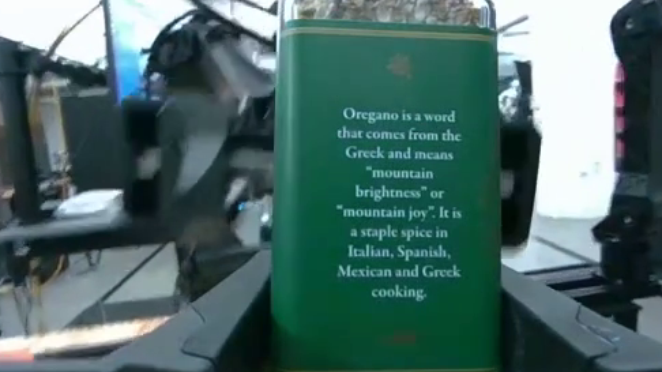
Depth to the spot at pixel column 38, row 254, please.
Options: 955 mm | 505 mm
955 mm
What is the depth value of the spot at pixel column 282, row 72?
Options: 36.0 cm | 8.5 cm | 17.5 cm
8.5 cm
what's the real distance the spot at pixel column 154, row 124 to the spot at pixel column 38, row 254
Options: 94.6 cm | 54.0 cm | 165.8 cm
94.6 cm
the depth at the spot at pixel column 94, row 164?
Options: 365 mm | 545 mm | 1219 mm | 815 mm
1219 mm
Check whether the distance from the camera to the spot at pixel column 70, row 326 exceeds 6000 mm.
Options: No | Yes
No
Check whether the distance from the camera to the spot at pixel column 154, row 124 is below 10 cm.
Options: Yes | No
No
